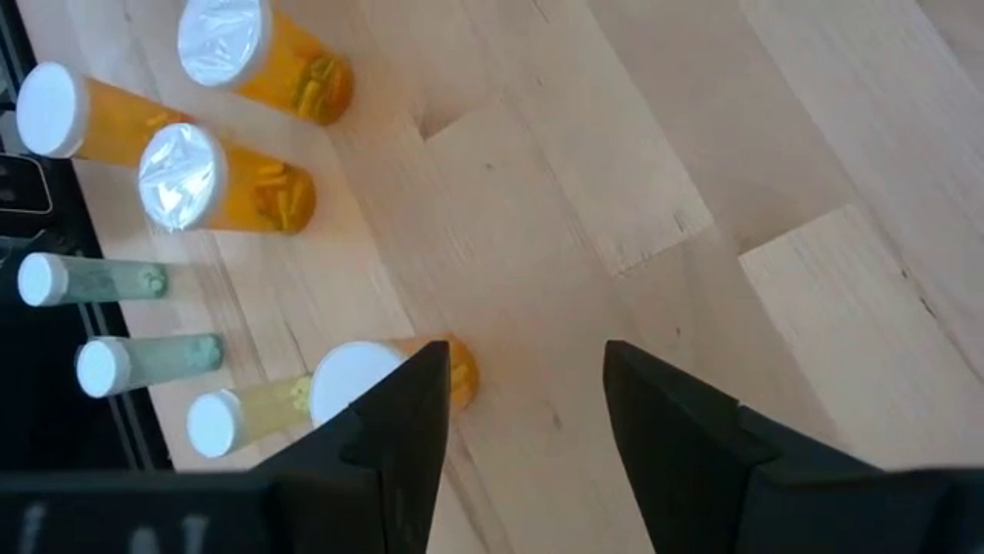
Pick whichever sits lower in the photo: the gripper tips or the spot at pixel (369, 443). the spot at pixel (369, 443)
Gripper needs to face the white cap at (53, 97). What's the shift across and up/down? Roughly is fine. left by 219 millimeters; up by 54 millimeters
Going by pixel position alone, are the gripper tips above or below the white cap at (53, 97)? below
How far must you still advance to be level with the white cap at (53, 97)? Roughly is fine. 154 millimeters
